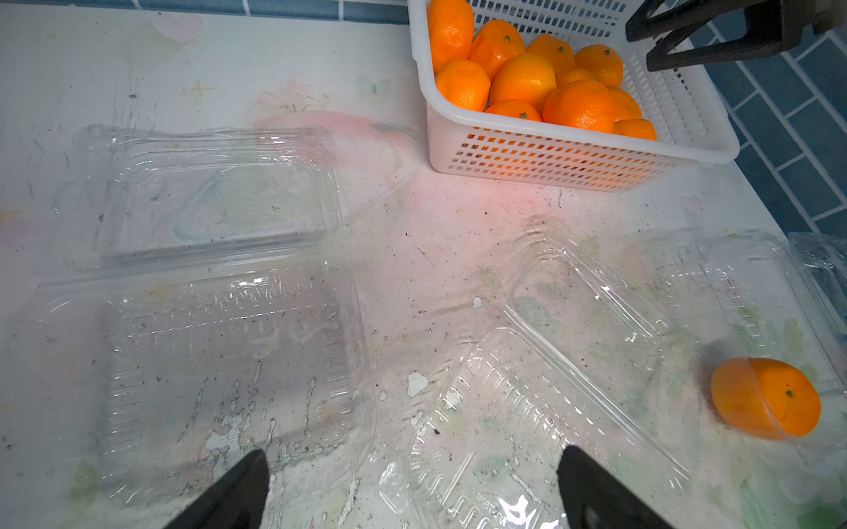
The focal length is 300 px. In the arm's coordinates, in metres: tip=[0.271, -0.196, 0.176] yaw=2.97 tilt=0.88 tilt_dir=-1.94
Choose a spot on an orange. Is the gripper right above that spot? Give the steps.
Orange: pixel (763, 392)
Going straight down, the gripper lands at: (366, 426)
Gap right in the image ≈ 0.370 m
Gap up in the image ≈ 0.027 m
Image right, in the arm's axes = (cos(yaw), sin(yaw)) = (cos(2.97), sin(2.97)) = (-0.985, 0.171)
Image up, in the arm's axes = (-sin(yaw), cos(yaw)) = (-0.171, -0.985)
Move = gap right × image right + gap up × image up = 0.370 × (-0.985, 0.171) + 0.027 × (-0.171, -0.985) = (-0.369, 0.037) m
Goal = tip + move = (0.271, -0.196) + (-0.369, 0.037) = (-0.098, -0.159) m
Length of the move = √((-0.369)² + 0.037²) = 0.371 m
Lined up (within 0.02 m)? 0.371 ≥ 0.02, so no
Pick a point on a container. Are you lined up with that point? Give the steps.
Container: pixel (186, 355)
Going straight down, the gripper lands at: (366, 426)
Gap right in the image ≈ -0.146 m
Gap up in the image ≈ 0.050 m
Image right, in the arm's axes = (cos(yaw), sin(yaw)) = (cos(2.97), sin(2.97)) = (-0.985, 0.171)
Image up, in the arm's axes = (-sin(yaw), cos(yaw)) = (-0.171, -0.985)
Move = gap right × image right + gap up × image up = -0.146 × (-0.985, 0.171) + 0.050 × (-0.171, -0.985) = (0.135, -0.074) m
Goal = tip + move = (0.271, -0.196) + (0.135, -0.074) = (0.406, -0.270) m
Length of the move = √(0.135² + (-0.074)²) = 0.154 m
Lined up (within 0.02 m)? 0.154 ≥ 0.02, so no
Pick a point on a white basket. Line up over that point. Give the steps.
White basket: pixel (489, 146)
Going straight down, the gripper lands at: (366, 426)
Gap right in the image ≈ 0.099 m
Gap up in the image ≈ 0.235 m
Image right, in the arm's axes = (cos(yaw), sin(yaw)) = (cos(2.97), sin(2.97)) = (-0.985, 0.171)
Image up, in the arm's axes = (-sin(yaw), cos(yaw)) = (-0.171, -0.985)
Move = gap right × image right + gap up × image up = 0.099 × (-0.985, 0.171) + 0.235 × (-0.171, -0.985) = (-0.138, -0.215) m
Goal = tip + move = (0.271, -0.196) + (-0.138, -0.215) = (0.133, -0.411) m
Length of the move = √((-0.138)² + (-0.215)²) = 0.255 m
Already lined up (within 0.02 m)? 0.255 ≥ 0.02, so no
